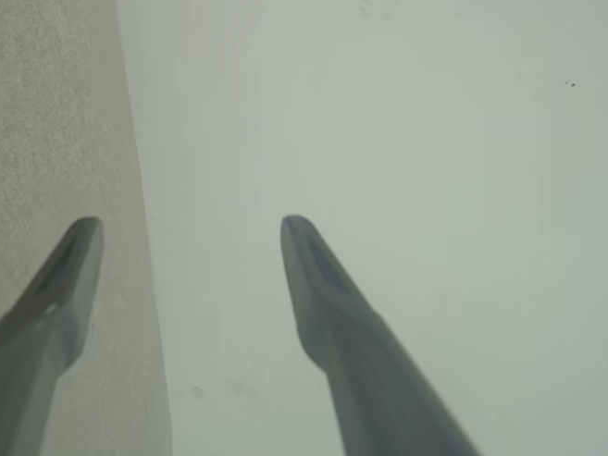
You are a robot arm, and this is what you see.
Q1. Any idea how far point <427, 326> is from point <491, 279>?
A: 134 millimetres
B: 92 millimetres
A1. A

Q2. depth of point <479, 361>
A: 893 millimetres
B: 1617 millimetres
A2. A

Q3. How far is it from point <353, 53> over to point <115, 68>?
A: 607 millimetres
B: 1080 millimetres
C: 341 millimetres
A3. C

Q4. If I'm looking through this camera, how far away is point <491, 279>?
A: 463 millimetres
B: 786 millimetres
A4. B

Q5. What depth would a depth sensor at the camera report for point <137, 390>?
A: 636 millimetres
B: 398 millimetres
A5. B

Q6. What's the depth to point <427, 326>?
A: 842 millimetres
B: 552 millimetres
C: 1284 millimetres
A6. A

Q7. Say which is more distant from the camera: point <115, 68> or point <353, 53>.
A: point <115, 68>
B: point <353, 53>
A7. B

